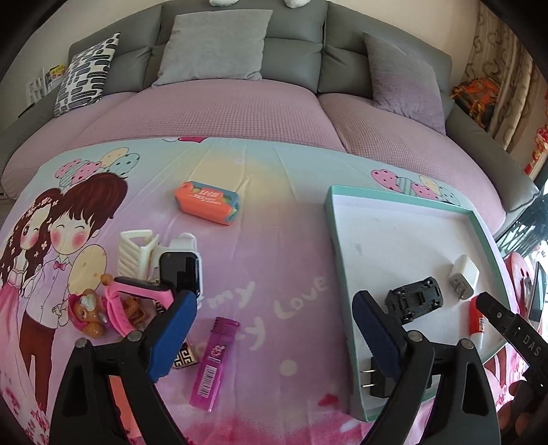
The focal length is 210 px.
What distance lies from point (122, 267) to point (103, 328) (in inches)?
2.43

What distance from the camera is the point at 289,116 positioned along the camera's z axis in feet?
1.36

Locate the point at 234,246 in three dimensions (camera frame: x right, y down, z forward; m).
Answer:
(-0.037, 0.010, 0.201)

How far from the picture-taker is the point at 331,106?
605 mm

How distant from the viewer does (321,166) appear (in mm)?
292

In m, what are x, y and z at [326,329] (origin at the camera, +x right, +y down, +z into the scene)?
(0.045, 0.080, 0.162)

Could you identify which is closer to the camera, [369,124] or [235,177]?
[235,177]

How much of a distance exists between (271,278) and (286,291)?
0.73 inches

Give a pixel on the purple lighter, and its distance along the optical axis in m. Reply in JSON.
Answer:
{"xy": [214, 363], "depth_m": 0.132}

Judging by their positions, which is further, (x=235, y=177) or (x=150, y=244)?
(x=235, y=177)

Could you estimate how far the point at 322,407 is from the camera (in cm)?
12.2

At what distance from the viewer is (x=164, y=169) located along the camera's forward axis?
0.831 feet

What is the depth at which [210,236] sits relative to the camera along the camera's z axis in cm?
20.4

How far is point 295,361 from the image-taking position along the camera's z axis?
0.477 feet

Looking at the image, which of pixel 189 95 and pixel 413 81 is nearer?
pixel 189 95

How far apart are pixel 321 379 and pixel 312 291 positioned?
8.0cm

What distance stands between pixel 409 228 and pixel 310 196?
0.14 m

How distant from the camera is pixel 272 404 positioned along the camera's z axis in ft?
0.40
